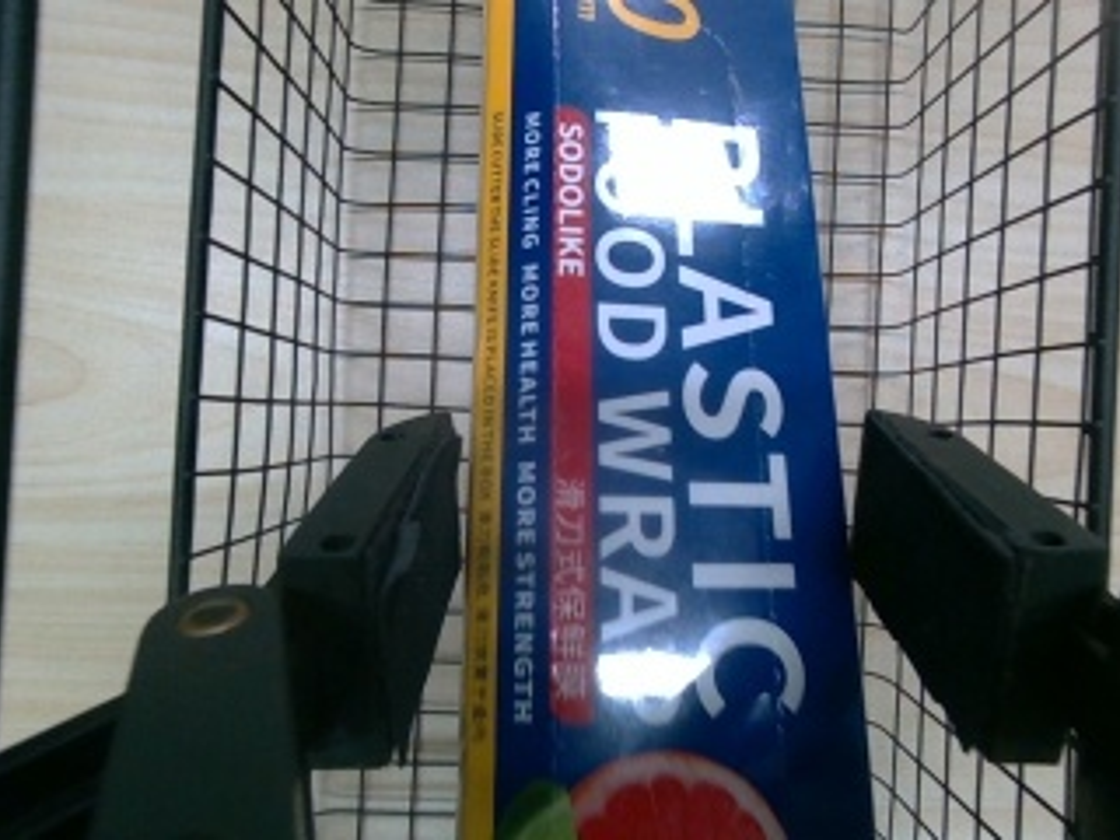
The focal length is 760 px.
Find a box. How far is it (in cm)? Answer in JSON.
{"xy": [663, 701], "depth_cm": 7.8}
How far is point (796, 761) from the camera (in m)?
0.077
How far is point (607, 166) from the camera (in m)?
0.096
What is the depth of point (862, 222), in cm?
20.1
